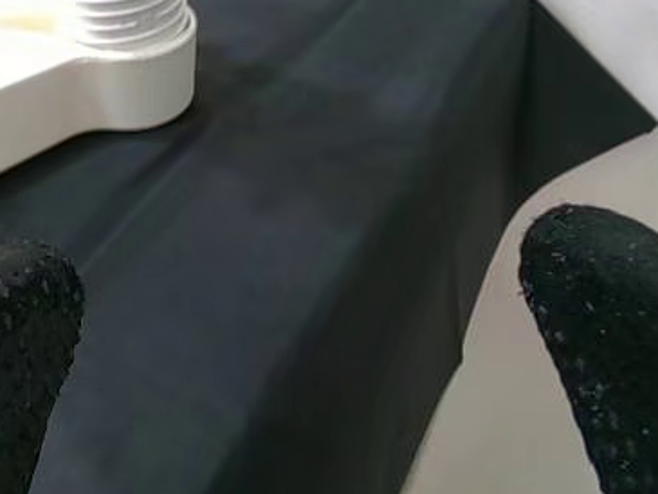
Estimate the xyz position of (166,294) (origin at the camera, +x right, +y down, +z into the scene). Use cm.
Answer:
(-5.6, 1.6, 24.8)

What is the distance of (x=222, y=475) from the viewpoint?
207mm

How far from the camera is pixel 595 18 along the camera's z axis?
0.407 m

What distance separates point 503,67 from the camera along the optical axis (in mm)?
398

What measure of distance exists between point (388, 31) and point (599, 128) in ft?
0.470

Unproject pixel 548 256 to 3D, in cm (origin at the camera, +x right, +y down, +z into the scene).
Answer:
(2.7, 0.1, 9.5)

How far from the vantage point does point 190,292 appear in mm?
249

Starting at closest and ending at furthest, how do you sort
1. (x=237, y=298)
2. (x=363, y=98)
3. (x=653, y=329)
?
(x=653, y=329)
(x=237, y=298)
(x=363, y=98)

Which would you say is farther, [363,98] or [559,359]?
[363,98]

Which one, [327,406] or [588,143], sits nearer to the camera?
[327,406]

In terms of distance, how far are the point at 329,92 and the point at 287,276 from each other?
119 mm

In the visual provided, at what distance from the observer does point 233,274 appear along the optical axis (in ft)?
0.841

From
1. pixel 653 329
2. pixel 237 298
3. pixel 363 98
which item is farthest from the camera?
pixel 363 98

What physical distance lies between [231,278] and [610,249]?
18.1cm

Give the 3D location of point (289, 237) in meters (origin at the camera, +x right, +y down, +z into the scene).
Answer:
(-0.015, -0.004, 0.272)

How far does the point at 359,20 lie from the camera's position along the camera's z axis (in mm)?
396

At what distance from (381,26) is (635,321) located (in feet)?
1.103

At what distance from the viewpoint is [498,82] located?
0.394 meters

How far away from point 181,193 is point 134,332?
69 millimetres

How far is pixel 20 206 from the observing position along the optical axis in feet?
0.899

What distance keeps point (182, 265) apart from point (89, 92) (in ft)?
0.298

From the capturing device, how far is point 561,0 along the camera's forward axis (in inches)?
16.21
